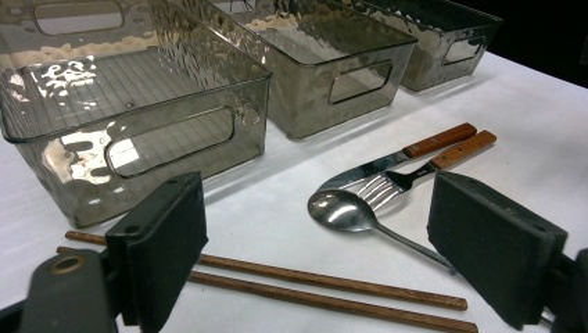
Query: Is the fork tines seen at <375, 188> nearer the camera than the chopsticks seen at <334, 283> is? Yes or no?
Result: no
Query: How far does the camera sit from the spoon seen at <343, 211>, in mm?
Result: 228 millimetres
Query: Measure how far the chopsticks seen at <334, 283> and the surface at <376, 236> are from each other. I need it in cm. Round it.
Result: 5 centimetres
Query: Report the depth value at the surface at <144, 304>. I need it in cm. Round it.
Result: 7 centimetres
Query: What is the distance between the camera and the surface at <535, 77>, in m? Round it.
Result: 0.47 metres
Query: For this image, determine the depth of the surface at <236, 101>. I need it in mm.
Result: 209 millimetres
